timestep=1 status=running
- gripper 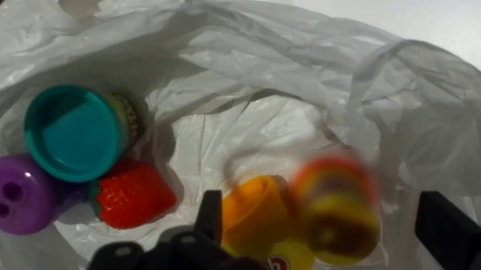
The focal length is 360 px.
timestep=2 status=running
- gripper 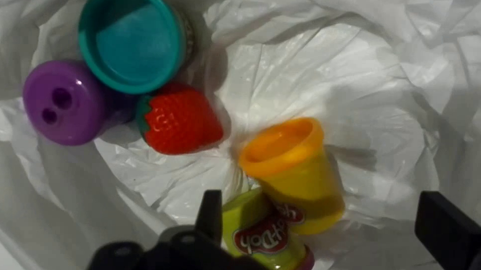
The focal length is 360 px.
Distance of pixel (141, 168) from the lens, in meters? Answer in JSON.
{"result_m": 0.245}
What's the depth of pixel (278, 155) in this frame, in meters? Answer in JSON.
{"result_m": 0.190}
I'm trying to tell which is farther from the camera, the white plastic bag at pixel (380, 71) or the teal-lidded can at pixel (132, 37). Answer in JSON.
{"result": "white plastic bag"}
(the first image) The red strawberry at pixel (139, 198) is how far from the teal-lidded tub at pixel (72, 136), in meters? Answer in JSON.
{"result_m": 0.050}
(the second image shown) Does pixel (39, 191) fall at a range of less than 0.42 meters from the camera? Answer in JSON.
{"result": true}
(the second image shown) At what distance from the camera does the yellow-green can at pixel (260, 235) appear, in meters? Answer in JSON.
{"result_m": 0.195}
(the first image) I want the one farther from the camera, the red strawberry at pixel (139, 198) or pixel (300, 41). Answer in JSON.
{"result": "red strawberry at pixel (139, 198)"}
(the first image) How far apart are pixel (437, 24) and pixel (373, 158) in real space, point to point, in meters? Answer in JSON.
{"result_m": 0.085}
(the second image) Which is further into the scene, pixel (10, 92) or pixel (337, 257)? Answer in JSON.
{"result": "pixel (337, 257)"}
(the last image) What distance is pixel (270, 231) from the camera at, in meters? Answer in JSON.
{"result_m": 0.198}
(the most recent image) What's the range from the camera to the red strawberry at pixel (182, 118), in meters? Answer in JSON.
{"result_m": 0.200}
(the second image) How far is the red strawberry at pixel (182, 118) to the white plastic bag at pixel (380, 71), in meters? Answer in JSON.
{"result_m": 0.115}
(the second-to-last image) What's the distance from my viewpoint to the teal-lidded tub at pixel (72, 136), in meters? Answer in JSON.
{"result_m": 0.194}
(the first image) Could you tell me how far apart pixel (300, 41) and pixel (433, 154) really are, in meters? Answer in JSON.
{"result_m": 0.088}
